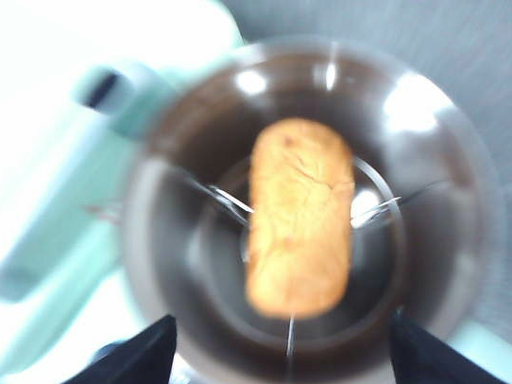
(1) How far ahead of the fingertips is the potato at (x=298, y=216), measured along the gripper's pointing direction (millimeters)?
Solution: 58
(2) In the wrist cam view, is the potato at (x=298, y=216) up or down from where the gripper points, and by how much (millimeters)? Use signs: + is down.
Solution: -13
(3) Relative to my fingertips, how far to the side is the potato at (x=298, y=216) (millimeters)? Positive means right.
Solution: 6
